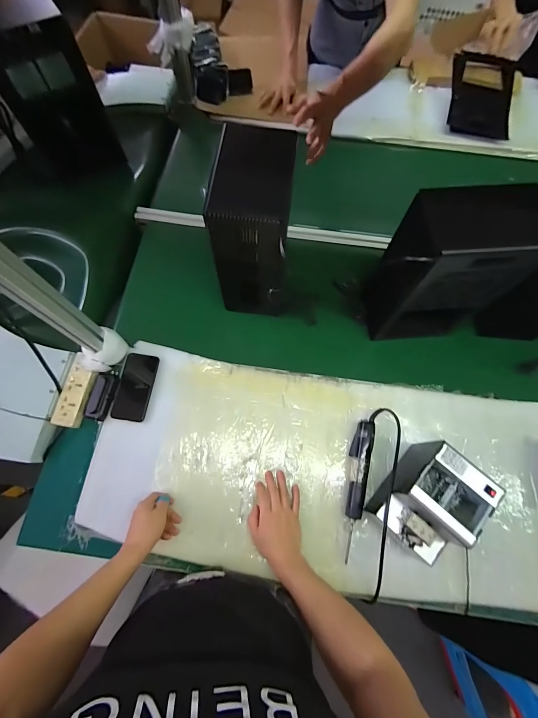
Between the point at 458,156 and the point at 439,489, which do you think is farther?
the point at 458,156

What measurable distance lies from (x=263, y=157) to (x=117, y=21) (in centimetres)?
138.8

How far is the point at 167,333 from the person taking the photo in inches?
31.14

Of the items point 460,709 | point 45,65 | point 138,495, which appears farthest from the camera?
point 460,709

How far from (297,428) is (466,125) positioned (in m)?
1.209

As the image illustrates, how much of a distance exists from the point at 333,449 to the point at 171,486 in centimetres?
36.2

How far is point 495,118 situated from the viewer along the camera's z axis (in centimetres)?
107.8

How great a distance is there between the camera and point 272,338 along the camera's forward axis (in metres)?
0.908

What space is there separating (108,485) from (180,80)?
118.0cm

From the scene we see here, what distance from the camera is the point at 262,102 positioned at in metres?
1.084

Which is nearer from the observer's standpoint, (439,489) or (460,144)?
(439,489)

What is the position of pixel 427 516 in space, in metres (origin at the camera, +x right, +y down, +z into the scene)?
(0.285, 0.284, 0.554)

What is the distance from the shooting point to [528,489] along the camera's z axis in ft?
2.192

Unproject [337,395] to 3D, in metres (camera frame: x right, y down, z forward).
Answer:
(0.163, 0.087, 0.727)

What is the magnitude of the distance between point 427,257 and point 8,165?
1.211 meters

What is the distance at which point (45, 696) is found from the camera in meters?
0.347

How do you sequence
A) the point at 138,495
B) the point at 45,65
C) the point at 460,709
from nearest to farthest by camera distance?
the point at 138,495 → the point at 45,65 → the point at 460,709

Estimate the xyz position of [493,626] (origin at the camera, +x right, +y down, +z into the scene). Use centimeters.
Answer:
(64.4, 76.7, 88.4)

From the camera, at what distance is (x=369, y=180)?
0.848 meters

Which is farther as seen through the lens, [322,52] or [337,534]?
[322,52]

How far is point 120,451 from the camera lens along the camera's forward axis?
683 millimetres

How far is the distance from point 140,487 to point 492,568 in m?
0.741

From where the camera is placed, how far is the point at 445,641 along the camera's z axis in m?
1.102
